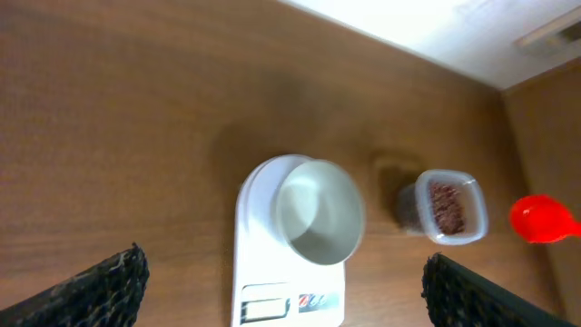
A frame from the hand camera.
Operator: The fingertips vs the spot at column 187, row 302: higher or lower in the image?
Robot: higher
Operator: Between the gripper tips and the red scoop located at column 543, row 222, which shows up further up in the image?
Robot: the red scoop located at column 543, row 222
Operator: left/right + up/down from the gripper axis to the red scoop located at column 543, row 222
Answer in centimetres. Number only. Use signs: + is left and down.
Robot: (-31.3, 15.2)
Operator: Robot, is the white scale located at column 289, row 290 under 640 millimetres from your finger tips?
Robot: yes
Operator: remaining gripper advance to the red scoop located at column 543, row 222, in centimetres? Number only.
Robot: 22.4
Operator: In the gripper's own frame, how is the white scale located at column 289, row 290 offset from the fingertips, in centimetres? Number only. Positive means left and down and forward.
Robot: (0.2, 22.4, 18.4)
